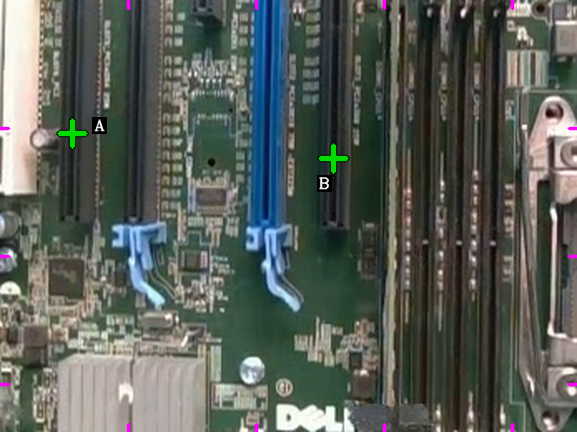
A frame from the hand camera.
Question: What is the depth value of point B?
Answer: Roughly 201 mm.

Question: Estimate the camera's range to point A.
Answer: 212 mm.

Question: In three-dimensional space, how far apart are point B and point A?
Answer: 82 mm

